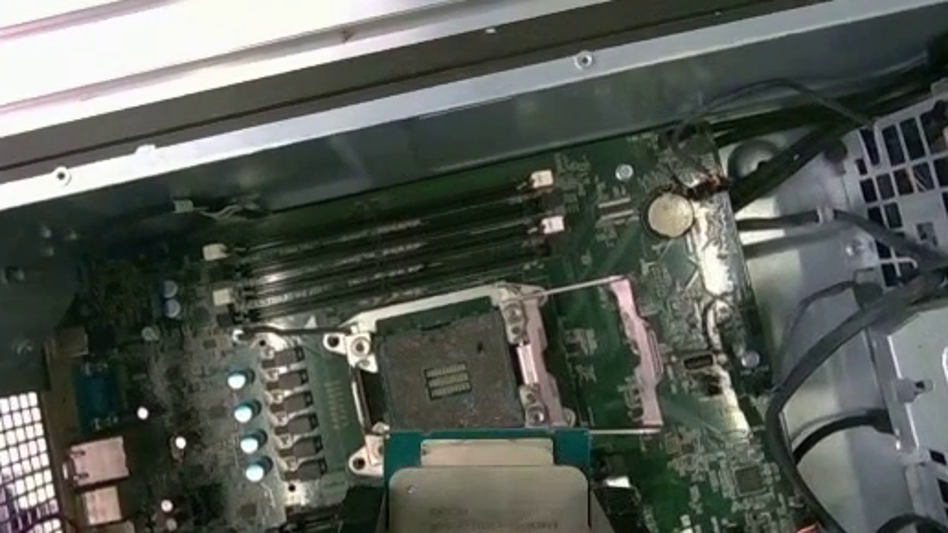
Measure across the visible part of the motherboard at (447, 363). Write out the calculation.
Actual size ~ 31.3 cm
Edge pixels: (65, 365), (767, 363)
Apparent size = sqrt((767 - 65)**2 + (365 - 363)**2) = 702 px
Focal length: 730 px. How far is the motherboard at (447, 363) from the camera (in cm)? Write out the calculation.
Depth = focal length * actual size / apparent size = 730 * 31.3 / 702 = 32.5 cm
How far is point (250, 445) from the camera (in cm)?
32.0
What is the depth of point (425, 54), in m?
0.19
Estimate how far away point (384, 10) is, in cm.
36.6
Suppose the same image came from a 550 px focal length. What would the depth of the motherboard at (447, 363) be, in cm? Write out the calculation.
Depth = focal length * actual size / apparent size = 550 * 31.3 / 702 = 24.5 cm
